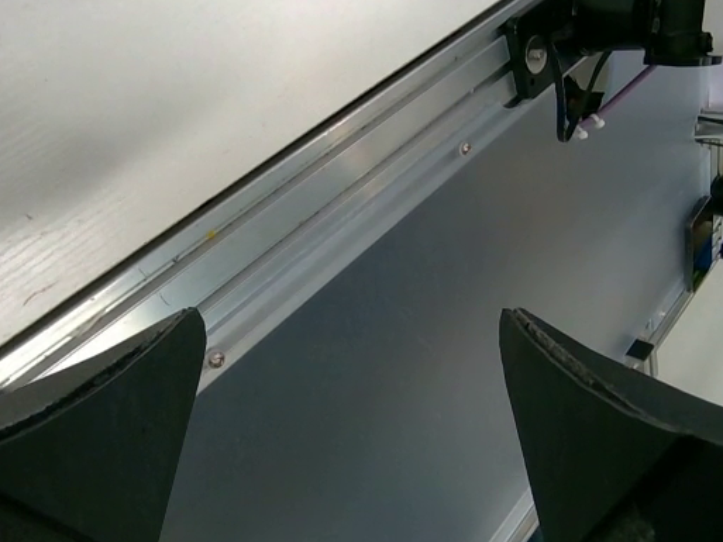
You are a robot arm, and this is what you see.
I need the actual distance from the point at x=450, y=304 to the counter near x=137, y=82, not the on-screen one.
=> roughly 29.8cm
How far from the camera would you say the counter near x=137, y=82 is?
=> roughly 26.3cm
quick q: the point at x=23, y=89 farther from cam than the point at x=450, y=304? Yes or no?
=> no
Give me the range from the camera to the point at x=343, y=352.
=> roughly 39.9cm
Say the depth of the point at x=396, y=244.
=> roughly 40.6cm
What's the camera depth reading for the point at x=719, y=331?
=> roughly 241.5cm
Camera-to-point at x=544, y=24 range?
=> roughly 43.7cm
